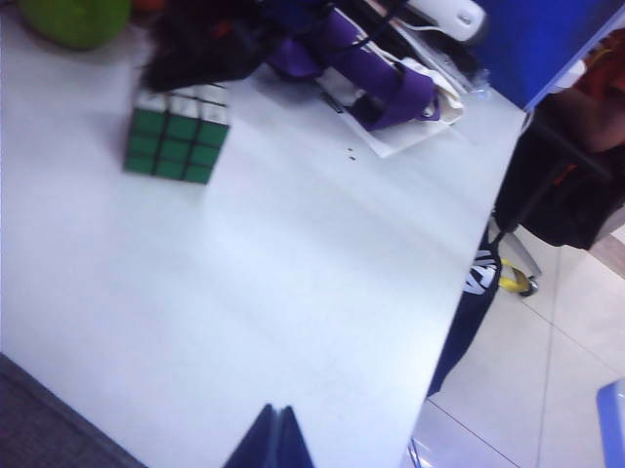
[request] Tell me the gap between the fingertips and the apple at (83, 24). Use centimeters. Just the number.
[reply] 32.9
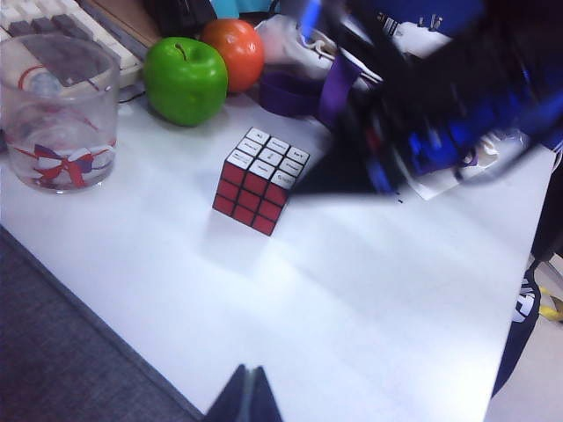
[request] Tell me the gap between the fingertips and the cube at (262, 167). Use centimeters. Just the number.
[reply] 21.8
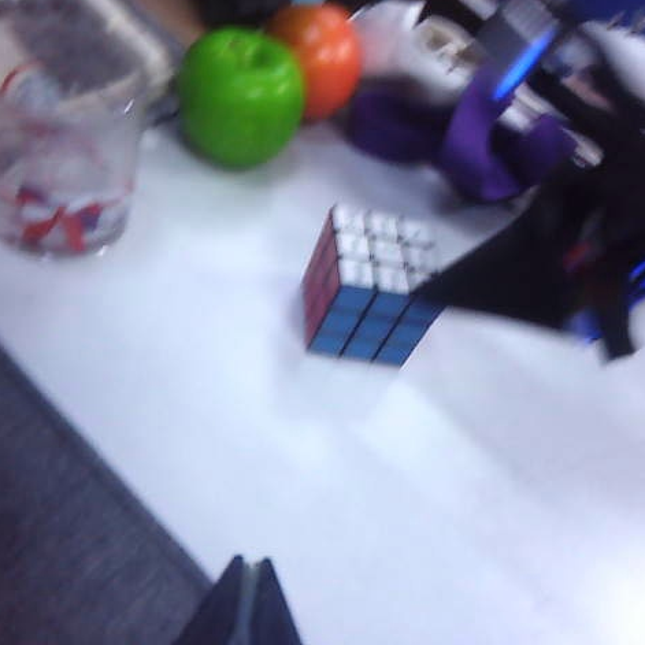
[request] Tell me the gap between the fingertips and the cube at (371, 255). Use centimeters. Just the number.
[reply] 22.1
